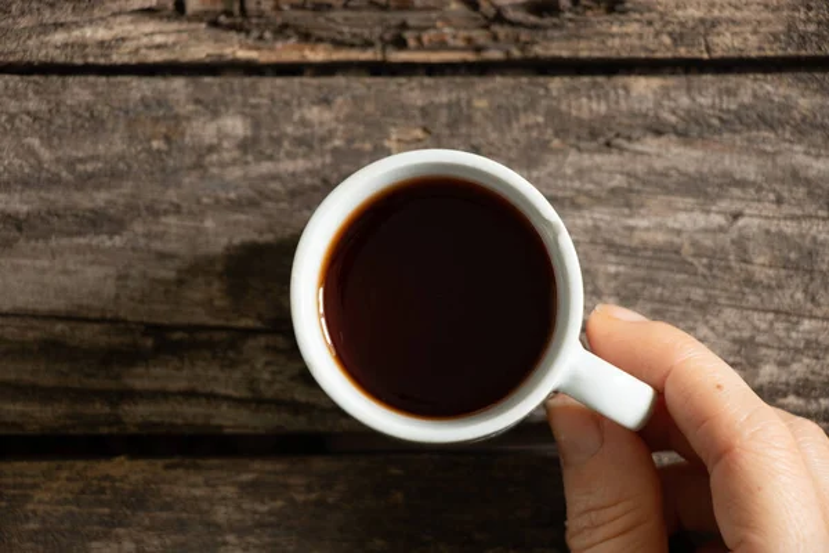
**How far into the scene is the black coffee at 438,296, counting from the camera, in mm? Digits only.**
309

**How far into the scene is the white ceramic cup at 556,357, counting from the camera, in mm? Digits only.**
284

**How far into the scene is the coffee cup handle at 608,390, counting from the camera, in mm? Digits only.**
283

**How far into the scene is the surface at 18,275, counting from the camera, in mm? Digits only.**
330

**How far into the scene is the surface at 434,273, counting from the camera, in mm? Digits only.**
309

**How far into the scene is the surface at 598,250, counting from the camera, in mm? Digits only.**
332

